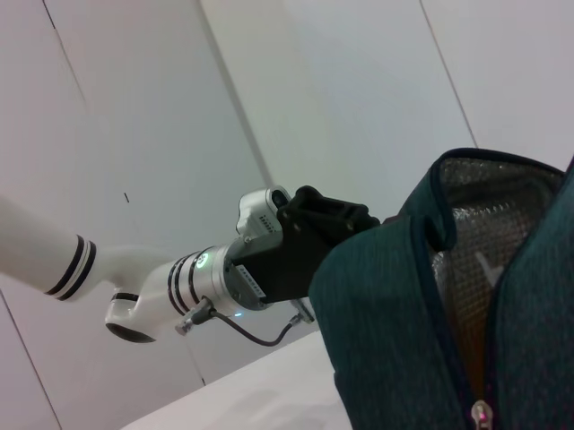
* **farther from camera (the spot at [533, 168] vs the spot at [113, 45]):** spot at [113, 45]
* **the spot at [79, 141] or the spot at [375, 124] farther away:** spot at [79, 141]
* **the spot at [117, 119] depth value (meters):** 1.47
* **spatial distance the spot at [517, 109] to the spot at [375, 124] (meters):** 0.32
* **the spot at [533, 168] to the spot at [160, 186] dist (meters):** 1.28
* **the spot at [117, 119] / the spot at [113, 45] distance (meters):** 0.20
